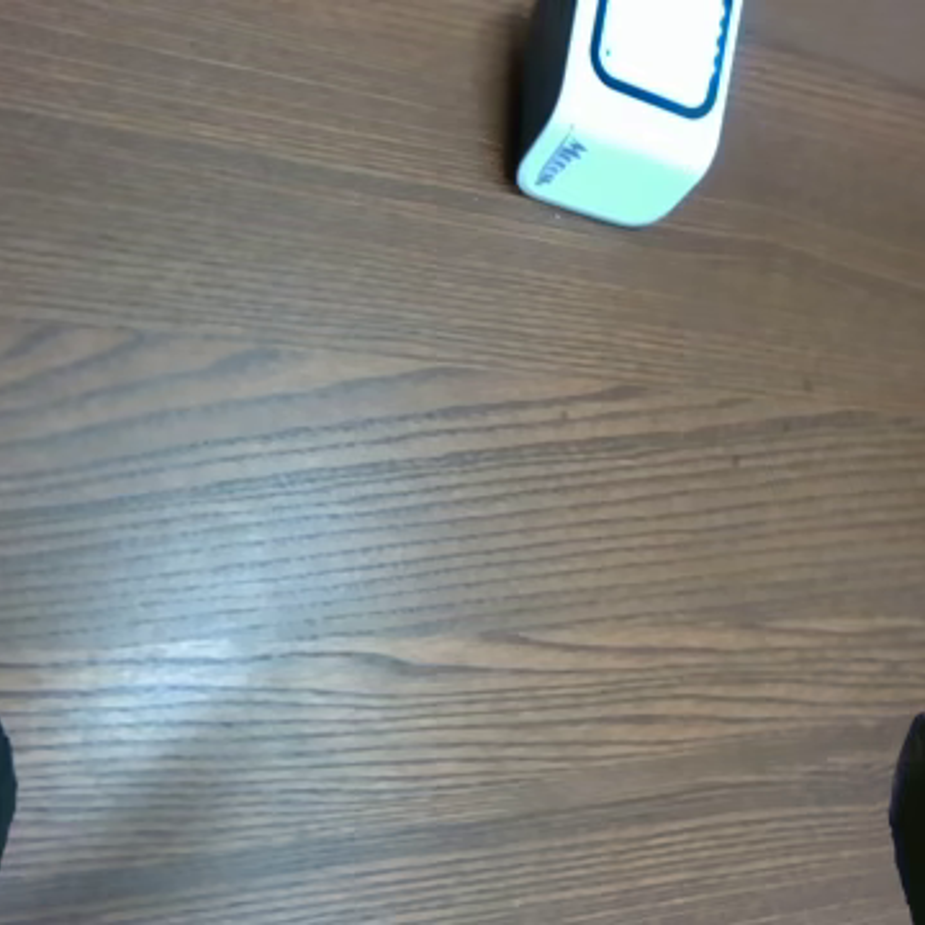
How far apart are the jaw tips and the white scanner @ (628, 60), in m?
It's 0.365 meters.

